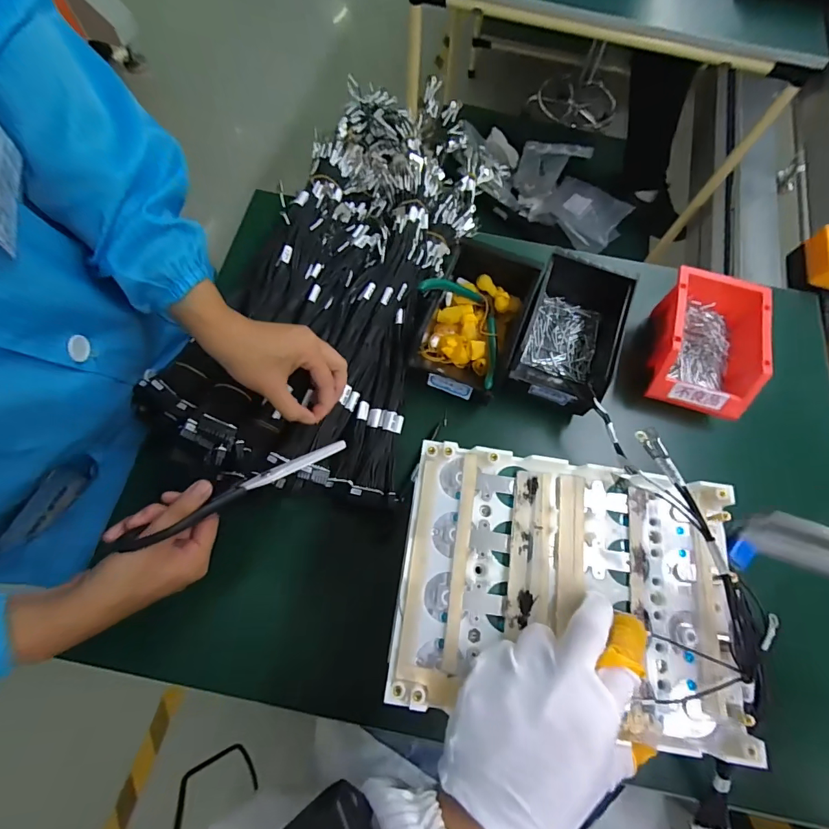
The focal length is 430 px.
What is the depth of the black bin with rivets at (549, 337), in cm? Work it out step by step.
Edges: (600, 267), (550, 404)
Actual size ≈ 17.1 cm
Size in the image = √((600 - 550)² + (404 - 267)²) = 146 px
Distance = focal length × actual size / size in the image = 430 × 17.1 / 146 = 50.4 cm
